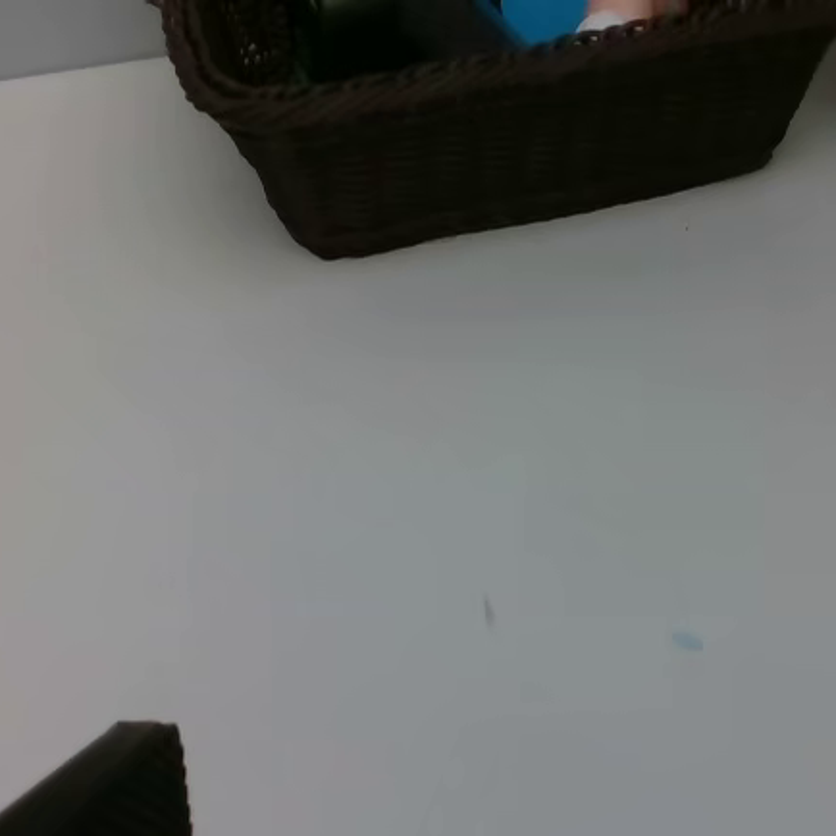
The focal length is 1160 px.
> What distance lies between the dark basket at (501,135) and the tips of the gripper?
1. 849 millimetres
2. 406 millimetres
2
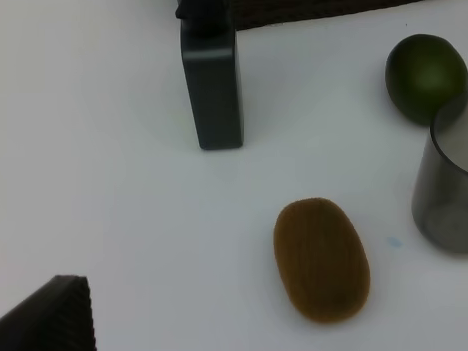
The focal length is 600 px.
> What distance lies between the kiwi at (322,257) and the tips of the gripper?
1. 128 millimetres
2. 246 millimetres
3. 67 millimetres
2
